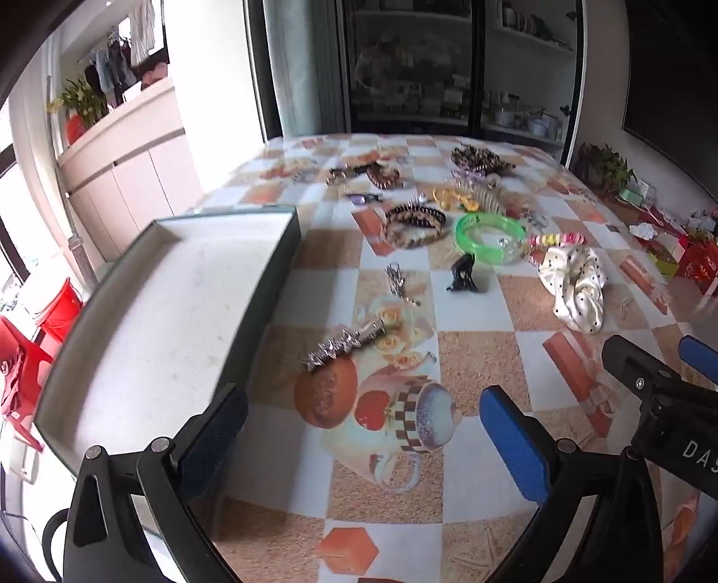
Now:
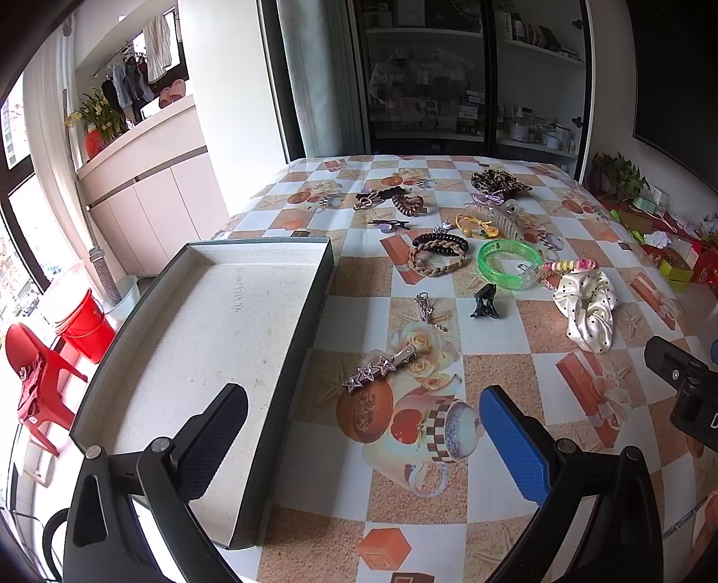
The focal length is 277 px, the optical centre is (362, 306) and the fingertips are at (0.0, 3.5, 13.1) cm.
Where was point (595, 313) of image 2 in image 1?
[584, 290]
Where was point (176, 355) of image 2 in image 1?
[134, 336]
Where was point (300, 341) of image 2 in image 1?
[257, 315]
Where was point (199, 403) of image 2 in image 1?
[153, 386]
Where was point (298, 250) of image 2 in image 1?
[262, 222]
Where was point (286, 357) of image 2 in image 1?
[238, 331]
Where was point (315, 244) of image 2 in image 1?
[280, 214]
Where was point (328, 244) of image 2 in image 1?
[293, 215]
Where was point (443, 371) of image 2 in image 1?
[415, 348]
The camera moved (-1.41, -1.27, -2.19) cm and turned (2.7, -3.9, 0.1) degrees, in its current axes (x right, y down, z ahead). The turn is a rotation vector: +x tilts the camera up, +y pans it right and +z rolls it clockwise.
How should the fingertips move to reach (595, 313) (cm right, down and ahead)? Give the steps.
Same point in image 1: (584, 290)
Lens distortion: too large to triangulate
Depth by eye ~ 19.6 cm
Right of the camera ~ 22.4 cm
Down from the camera ~ 0.6 cm
Offset = (right, down, depth) - fingertips = (22.4, 0.6, 19.6) - (0.0, 3.5, 13.1) = (22.4, -2.9, 6.5) cm
Between the fingers? no
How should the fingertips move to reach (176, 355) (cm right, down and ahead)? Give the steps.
Same point in image 1: (134, 336)
Lens distortion: too large to triangulate
Depth by eye ~ 23.1 cm
Right of the camera ~ -18.8 cm
Down from the camera ~ 4.9 cm
Offset = (right, down, depth) - fingertips = (-18.8, 4.9, 23.1) - (0.0, 3.5, 13.1) = (-18.8, 1.4, 10.0) cm
Between the fingers? no
